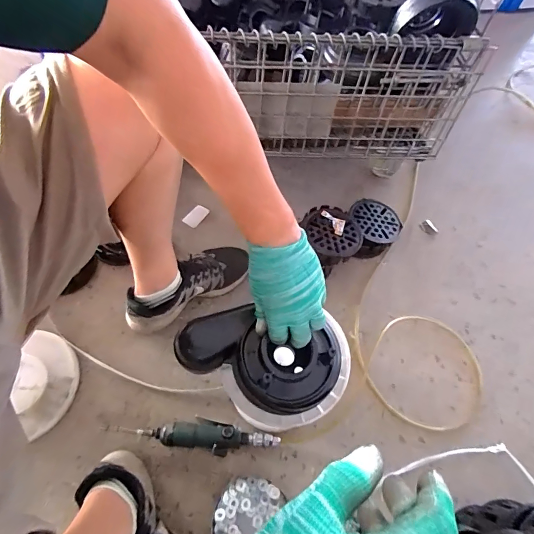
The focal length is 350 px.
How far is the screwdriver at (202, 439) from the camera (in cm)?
65.6
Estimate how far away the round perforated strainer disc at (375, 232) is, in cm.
88.0
